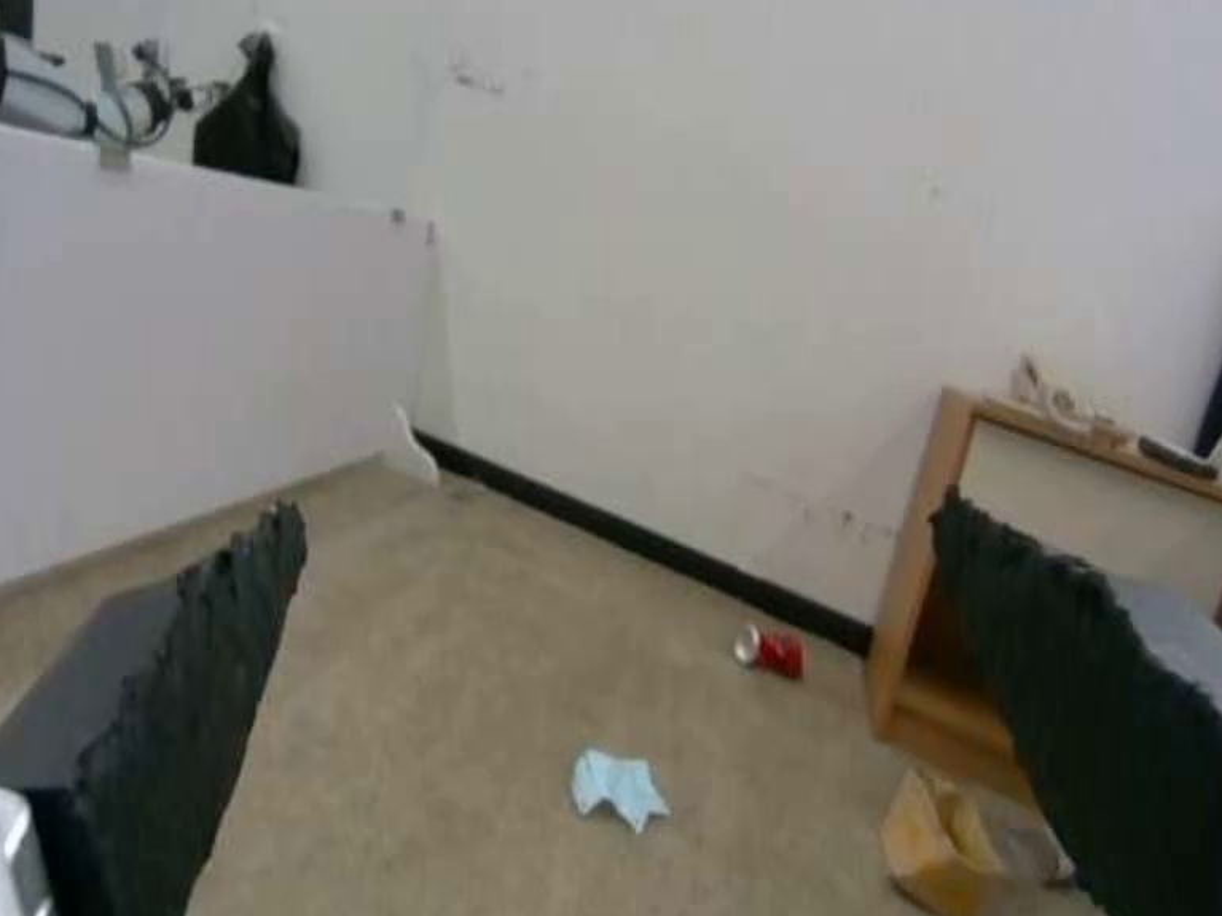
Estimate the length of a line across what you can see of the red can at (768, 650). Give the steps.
Physical size ≈ 11.9 cm
Edges: (737, 642), (803, 659)
Apparent size = √((803 - 737)² + (659 - 642)²) = 68 px
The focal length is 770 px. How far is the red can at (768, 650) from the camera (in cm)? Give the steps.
Distance = focal length × physical size / apparent size = 770 × 11.9 / 68 = 134.8 cm
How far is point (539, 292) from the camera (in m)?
1.663
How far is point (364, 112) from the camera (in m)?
1.735
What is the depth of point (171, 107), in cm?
136.0
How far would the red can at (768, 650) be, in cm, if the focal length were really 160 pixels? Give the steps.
Distance = focal length × physical size / apparent size = 160 × 11.9 / 68 = 28.0 cm
